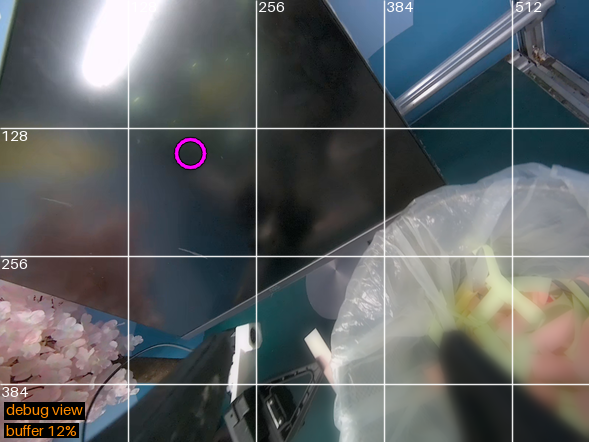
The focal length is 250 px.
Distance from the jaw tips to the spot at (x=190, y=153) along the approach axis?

17.9 cm.

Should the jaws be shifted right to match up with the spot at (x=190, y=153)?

Nope.

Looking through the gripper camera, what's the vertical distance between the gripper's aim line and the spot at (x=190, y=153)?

2.4 cm up.

